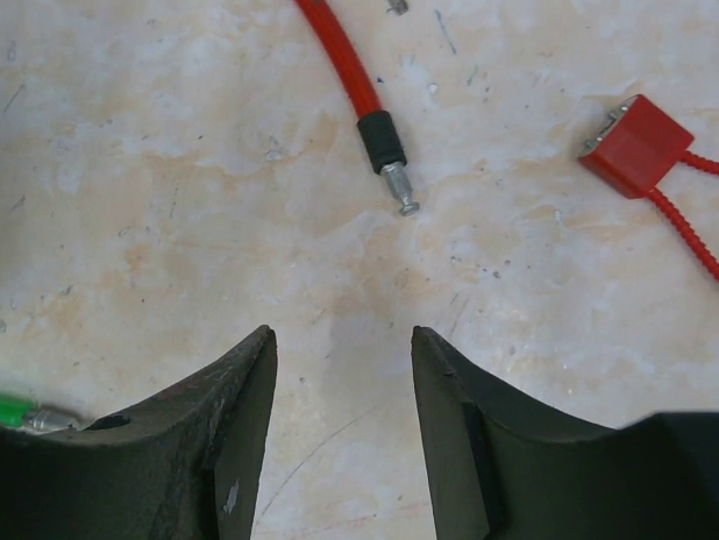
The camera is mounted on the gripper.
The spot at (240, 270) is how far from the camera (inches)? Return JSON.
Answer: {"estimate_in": 8.8}
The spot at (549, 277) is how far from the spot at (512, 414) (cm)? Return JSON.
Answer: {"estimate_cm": 15.0}
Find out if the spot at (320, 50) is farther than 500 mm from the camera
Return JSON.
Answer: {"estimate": false}
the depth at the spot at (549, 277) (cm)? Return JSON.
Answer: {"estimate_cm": 21.1}
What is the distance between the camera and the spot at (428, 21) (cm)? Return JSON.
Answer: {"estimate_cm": 22.1}
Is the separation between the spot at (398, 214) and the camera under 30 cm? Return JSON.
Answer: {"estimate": true}
